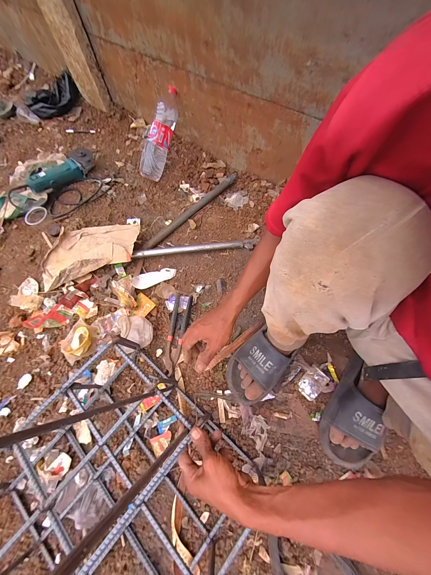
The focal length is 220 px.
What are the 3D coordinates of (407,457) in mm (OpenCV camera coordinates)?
(415, 368, 486)

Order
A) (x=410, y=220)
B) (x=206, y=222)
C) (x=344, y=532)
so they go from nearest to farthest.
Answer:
1. (x=410, y=220)
2. (x=344, y=532)
3. (x=206, y=222)

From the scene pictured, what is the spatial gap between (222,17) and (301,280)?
2.557ft

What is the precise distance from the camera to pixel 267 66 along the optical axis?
0.579 meters

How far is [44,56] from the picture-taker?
121.0 cm

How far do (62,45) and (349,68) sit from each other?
1200 mm

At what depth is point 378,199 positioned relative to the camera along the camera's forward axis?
5.92 inches

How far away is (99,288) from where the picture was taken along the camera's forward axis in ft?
2.257

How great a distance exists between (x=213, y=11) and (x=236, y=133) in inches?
10.89

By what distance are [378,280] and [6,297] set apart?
0.952 meters

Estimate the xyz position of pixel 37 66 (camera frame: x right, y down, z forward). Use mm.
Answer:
(-1013, -1260, 1278)

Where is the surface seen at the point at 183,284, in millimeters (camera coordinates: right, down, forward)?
(-99, -8, 688)

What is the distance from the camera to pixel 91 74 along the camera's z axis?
0.976 meters

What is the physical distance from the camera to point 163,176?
3.033 ft

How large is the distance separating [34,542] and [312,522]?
552mm

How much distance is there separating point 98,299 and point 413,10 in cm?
93.7

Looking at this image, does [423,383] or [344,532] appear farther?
[423,383]

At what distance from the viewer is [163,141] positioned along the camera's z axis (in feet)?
2.727

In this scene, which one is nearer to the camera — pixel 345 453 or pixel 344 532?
pixel 344 532

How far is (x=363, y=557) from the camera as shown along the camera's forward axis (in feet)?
0.765

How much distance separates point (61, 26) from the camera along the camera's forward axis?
887 mm

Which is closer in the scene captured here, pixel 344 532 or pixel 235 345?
pixel 344 532

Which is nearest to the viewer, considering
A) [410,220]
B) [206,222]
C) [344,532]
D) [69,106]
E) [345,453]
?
[410,220]
